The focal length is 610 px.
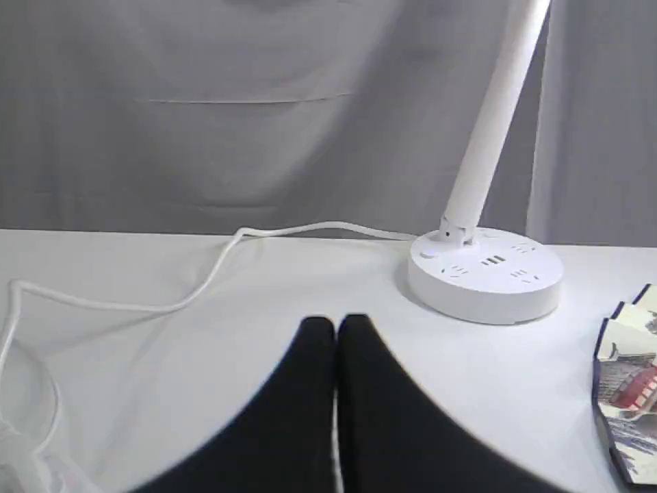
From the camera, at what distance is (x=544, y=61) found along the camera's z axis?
1329 millimetres

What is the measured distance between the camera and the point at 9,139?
148.7 cm

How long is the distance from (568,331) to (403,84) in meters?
0.946

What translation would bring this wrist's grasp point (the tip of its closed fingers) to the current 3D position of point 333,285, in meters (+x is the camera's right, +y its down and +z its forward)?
(0.003, 0.017, 0.490)

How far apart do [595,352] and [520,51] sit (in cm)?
25.6

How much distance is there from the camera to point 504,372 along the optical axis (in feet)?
1.600

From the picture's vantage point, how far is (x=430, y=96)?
1380 mm

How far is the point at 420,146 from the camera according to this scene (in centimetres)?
141.6

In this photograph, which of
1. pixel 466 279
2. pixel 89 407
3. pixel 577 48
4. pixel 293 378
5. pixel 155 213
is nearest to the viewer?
pixel 293 378

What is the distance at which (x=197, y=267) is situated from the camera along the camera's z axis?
0.642m

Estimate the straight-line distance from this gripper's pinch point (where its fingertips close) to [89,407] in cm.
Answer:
37.5

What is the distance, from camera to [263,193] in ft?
4.906

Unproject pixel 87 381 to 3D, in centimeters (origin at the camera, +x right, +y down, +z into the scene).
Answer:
(-18.1, 10.1, 47.3)

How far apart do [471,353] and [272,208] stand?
104.2 cm

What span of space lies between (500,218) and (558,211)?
129 millimetres

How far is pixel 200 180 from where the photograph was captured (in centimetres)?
150.0

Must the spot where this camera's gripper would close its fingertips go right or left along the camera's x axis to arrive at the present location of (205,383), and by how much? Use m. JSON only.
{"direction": "left", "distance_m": 0.094}

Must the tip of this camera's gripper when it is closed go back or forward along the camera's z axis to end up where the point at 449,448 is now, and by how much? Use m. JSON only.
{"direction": "back", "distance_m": 0.051}

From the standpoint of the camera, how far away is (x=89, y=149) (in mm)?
1491

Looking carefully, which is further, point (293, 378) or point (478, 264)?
point (478, 264)

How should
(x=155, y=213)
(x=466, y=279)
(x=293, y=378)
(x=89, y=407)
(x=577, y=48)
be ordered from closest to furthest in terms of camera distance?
(x=293, y=378), (x=89, y=407), (x=466, y=279), (x=577, y=48), (x=155, y=213)

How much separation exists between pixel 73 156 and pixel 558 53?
1.152m

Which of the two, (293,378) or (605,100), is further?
(605,100)

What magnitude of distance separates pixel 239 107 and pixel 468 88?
1.726ft

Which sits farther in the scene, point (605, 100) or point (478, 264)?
point (605, 100)

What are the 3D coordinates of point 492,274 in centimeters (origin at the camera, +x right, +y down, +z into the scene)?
(15.1, 2.5, 57.1)

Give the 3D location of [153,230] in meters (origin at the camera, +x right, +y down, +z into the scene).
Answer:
(-0.442, -0.041, 1.561)
